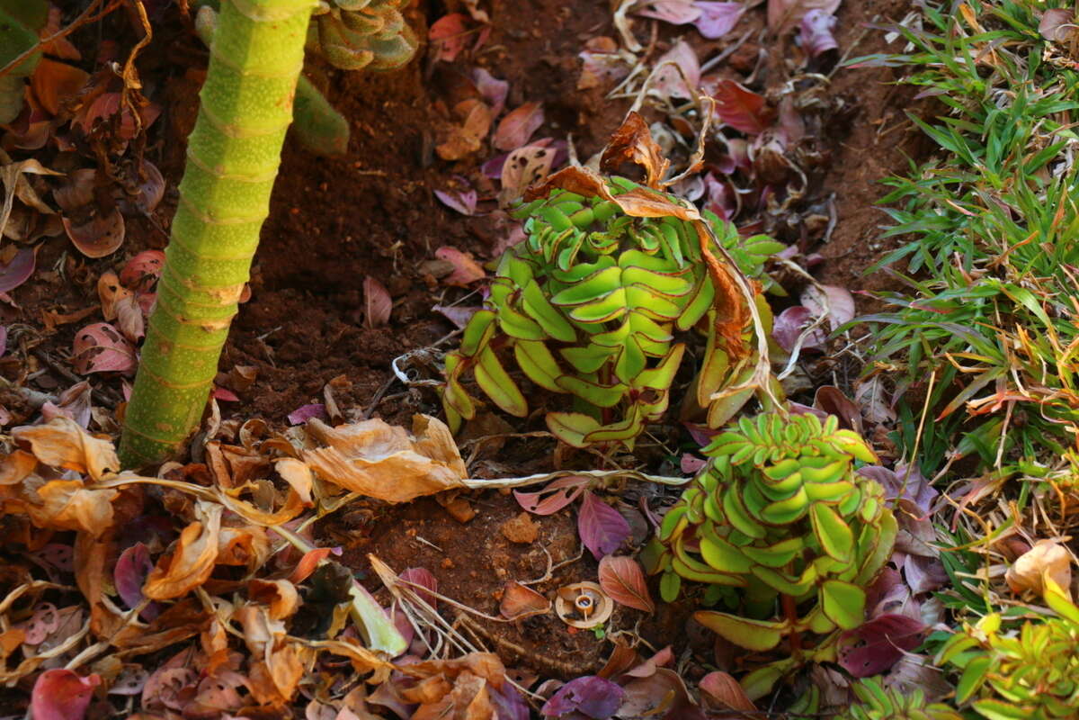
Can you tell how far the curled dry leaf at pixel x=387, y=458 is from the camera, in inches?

about 28.4 inches

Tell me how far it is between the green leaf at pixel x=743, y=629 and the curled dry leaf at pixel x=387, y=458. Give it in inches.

about 7.0 inches

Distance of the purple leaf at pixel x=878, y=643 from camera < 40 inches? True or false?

true

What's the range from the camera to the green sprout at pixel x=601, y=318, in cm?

about 70.9 centimetres

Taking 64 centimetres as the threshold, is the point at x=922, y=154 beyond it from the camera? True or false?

true

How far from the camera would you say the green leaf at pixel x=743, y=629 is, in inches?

about 27.4 inches

